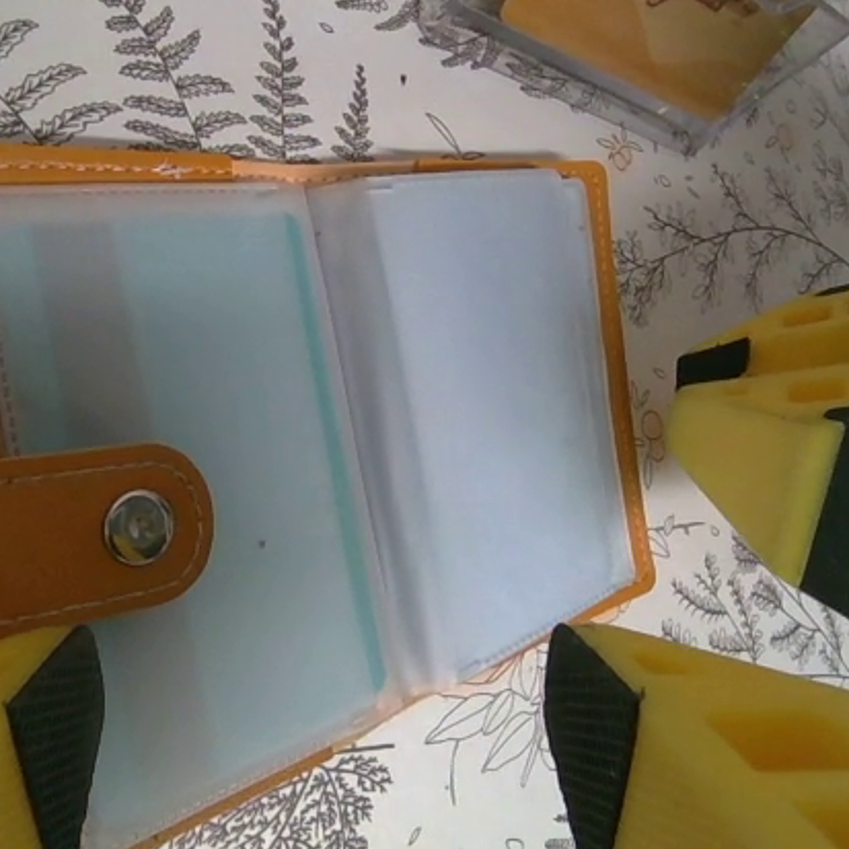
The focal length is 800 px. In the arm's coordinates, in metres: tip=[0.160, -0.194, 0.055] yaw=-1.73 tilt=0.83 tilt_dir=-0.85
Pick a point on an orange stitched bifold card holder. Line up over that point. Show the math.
Orange stitched bifold card holder: at (264, 455)
Going straight down, the gripper lands at: (195, 627)
Error right in the image ≈ 0.011 m
Error up in the image ≈ 0.026 m
Image right, in the arm's axes = (cos(yaw), sin(yaw)) = (cos(-1.73), sin(-1.73)) = (-0.159, -0.987)
Image up, in the arm's axes = (-sin(yaw), cos(yaw)) = (0.987, -0.159)
Move = error right × image right + error up × image up = 0.011 × (-0.159, -0.987) + 0.026 × (0.987, -0.159) = (0.024, -0.015) m
Goal = tip + move = (0.160, -0.194) + (0.024, -0.015) = (0.184, -0.209) m
Length of the move = √(0.024² + (-0.015)²) = 0.028 m
Already lined up (within 0.02 m)? 0.028 ≥ 0.02, so no
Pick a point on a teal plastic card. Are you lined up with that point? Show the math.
Teal plastic card: at (161, 373)
Going straight down, the gripper lands at: (195, 627)
Error right in the image ≈ -0.007 m
Error up in the image ≈ 0.038 m
Image right, in the arm's axes = (cos(yaw), sin(yaw)) = (cos(-1.73), sin(-1.73)) = (-0.159, -0.987)
Image up, in the arm's axes = (-sin(yaw), cos(yaw)) = (0.987, -0.159)
Move = error right × image right + error up × image up = -0.007 × (-0.159, -0.987) + 0.038 × (0.987, -0.159) = (0.039, 0.001) m
Goal = tip + move = (0.160, -0.194) + (0.039, 0.001) = (0.199, -0.193) m
Length of the move = √(0.039² + 0.001²) = 0.039 m
Lined up (within 0.02 m)? 0.039 ≥ 0.02, so no
